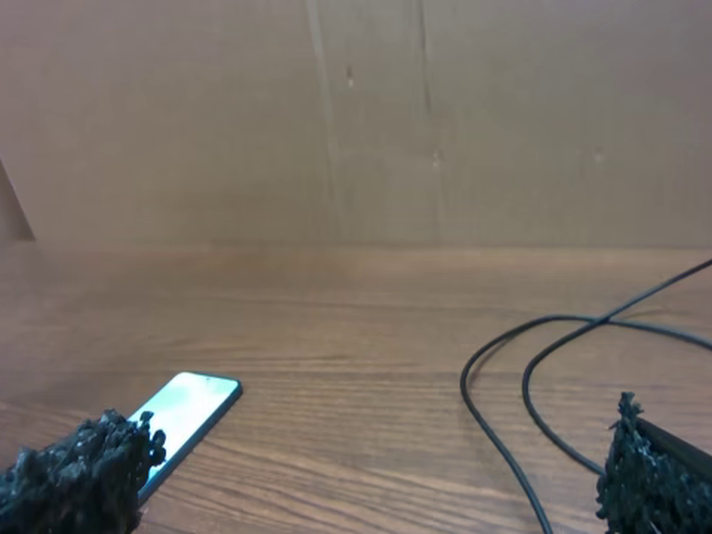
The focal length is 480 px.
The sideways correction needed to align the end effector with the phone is 16.2 centimetres left.
